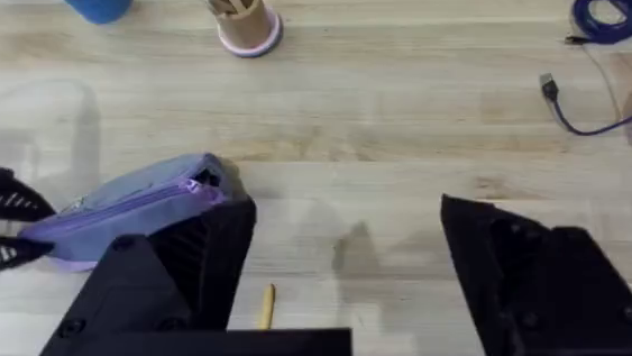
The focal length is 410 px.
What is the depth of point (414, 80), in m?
0.512
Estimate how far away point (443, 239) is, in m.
0.467
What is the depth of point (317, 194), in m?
0.488
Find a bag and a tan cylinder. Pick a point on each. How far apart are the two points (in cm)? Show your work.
Bag: at (164, 193), depth: about 40.3 cm
Tan cylinder: at (246, 27), depth: about 48.5 cm
Difference in the image plane: about 20.2 cm
Depth difference = 48.5 - 40.3 = 8.2 cm
Straight-line distance = sqrt(difference in the image plane^2 + depth difference^2) = sqrt(20.2^2 + 8.2^2) = 21.8 cm
